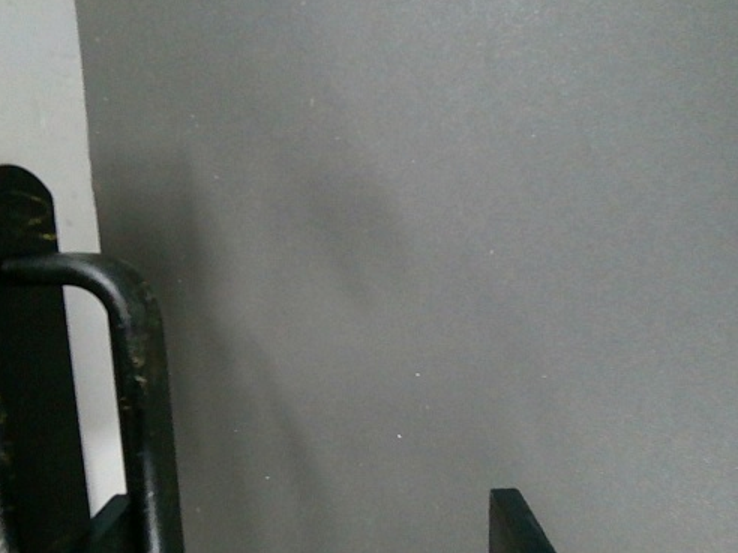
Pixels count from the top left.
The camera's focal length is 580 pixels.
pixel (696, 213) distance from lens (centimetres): 25.2
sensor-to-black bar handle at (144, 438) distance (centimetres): 12.5
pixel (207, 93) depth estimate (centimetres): 28.3
